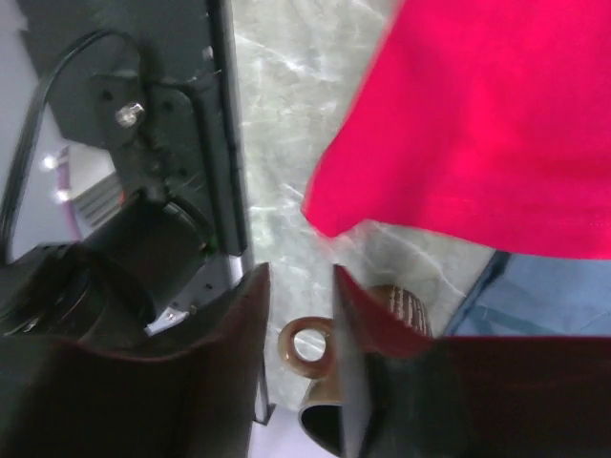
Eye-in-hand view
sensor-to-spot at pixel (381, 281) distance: 0.234 meters
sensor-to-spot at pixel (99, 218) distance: 0.294 meters
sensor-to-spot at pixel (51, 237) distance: 0.340 meters
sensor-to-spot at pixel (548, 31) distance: 0.125 meters
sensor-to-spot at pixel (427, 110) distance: 0.158 meters
